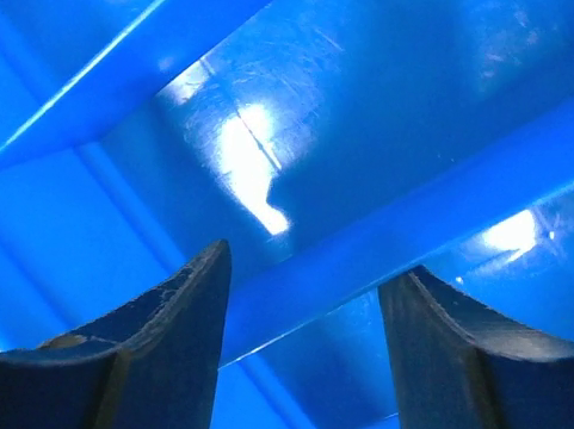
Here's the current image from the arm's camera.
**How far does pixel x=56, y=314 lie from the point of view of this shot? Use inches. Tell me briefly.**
In this image, the depth of pixel x=56, y=314 is roughly 5.2 inches.

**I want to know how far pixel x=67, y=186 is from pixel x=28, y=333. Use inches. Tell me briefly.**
The Euclidean distance from pixel x=67, y=186 to pixel x=28, y=333 measures 2.1 inches.

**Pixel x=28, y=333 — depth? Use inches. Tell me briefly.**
Looking through the camera, pixel x=28, y=333 is about 4.9 inches away.

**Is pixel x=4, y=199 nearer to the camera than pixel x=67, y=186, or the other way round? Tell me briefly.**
Of pixel x=67, y=186 and pixel x=4, y=199, the camera is closer to pixel x=4, y=199.

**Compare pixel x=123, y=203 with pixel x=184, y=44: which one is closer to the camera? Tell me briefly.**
Of pixel x=123, y=203 and pixel x=184, y=44, the shallower in depth is pixel x=184, y=44.

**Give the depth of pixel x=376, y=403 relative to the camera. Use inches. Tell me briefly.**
Pixel x=376, y=403 sits 7.5 inches from the camera.

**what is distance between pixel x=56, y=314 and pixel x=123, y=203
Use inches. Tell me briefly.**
The estimated distance from pixel x=123, y=203 to pixel x=56, y=314 is 2.2 inches.

